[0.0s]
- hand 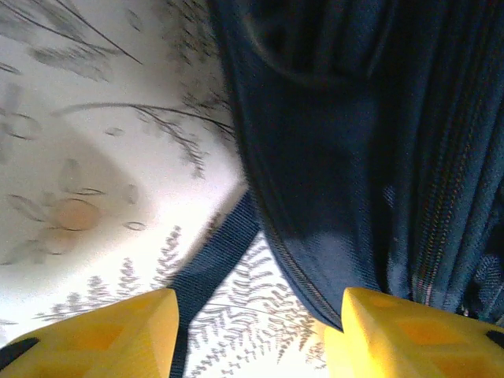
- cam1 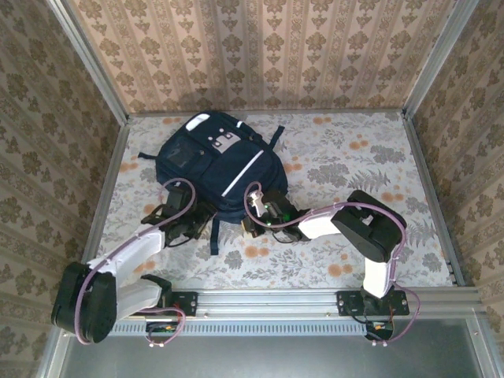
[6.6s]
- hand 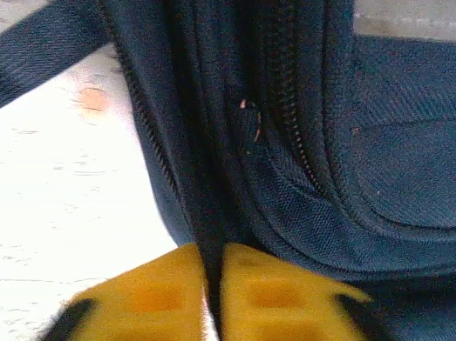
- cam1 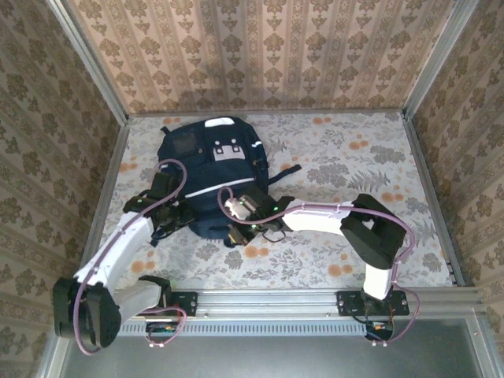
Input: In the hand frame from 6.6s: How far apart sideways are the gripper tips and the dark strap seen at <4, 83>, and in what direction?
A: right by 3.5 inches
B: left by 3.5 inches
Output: B
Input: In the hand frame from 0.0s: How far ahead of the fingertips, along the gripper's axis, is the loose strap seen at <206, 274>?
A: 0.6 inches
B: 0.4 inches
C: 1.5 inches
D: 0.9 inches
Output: C
